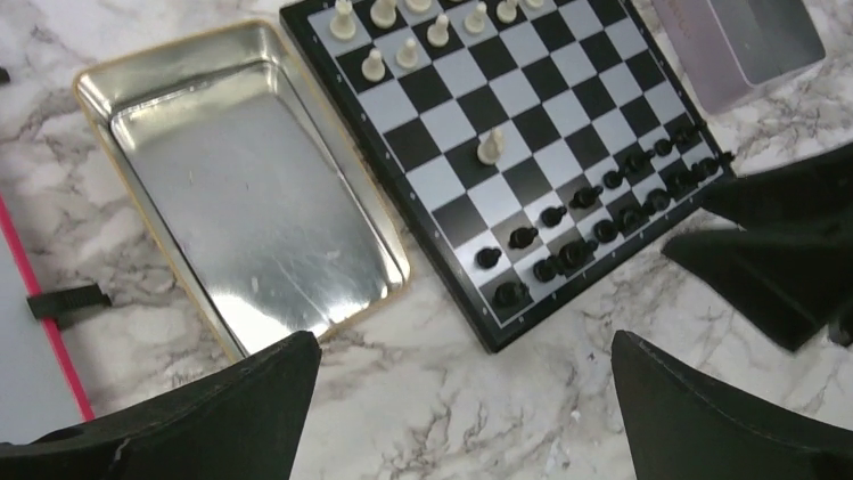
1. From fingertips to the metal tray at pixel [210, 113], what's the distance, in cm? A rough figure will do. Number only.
28
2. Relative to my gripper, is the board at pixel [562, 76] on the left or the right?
right
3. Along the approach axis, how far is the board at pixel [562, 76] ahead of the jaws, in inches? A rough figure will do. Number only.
12
